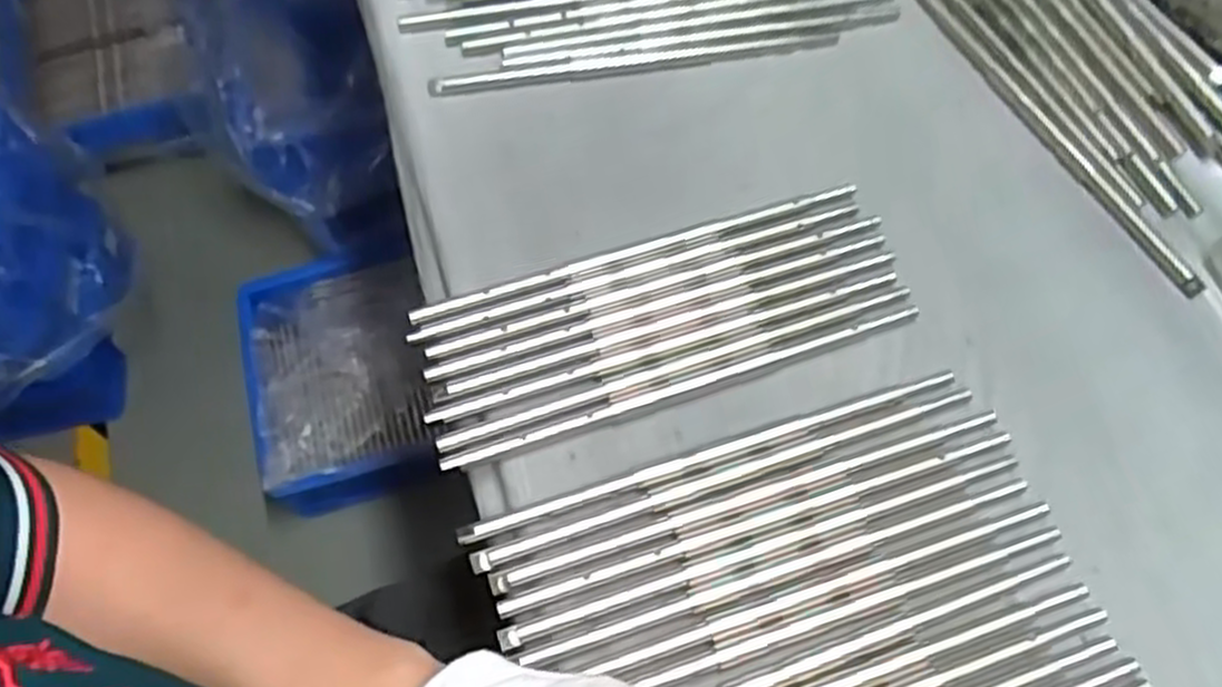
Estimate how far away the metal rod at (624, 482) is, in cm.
35.8
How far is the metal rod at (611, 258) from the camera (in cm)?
40.6
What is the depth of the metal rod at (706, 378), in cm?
37.4
